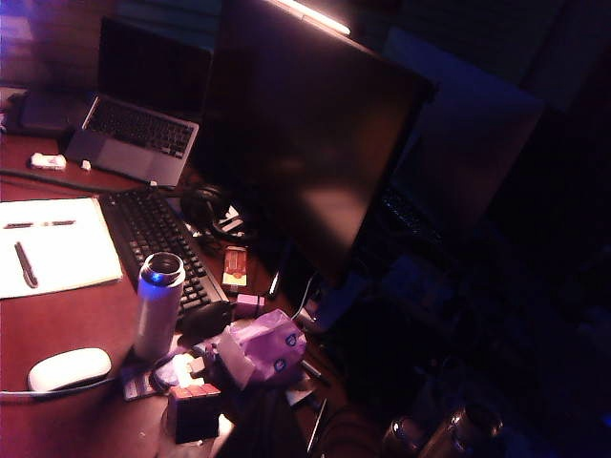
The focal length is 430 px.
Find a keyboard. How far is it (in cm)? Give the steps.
Position in the image: (145, 226)
Edges: (125, 269), (190, 233)
Size in pixels = √((190 − 125)² + (269 − 233)²) = 74 px
Physical size ≈ 16.5 cm
Distance = focal length × physical size / size in pixels = 430 × 16.5 / 74 = 95.9 cm
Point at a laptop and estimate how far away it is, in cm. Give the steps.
Position in the image: (136, 133)
Edges: (122, 174), (161, 35)
Size in pixels = √((161 − 122)² + (174 − 35)²) = 144 px
Physical size ≈ 39.5 cm
Distance = focal length × physical size / size in pixels = 430 × 39.5 / 144 = 118.0 cm
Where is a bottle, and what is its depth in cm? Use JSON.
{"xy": [162, 272], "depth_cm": 69.3}
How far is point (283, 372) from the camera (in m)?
0.771
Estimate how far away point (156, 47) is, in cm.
120.5
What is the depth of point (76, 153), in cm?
120.4
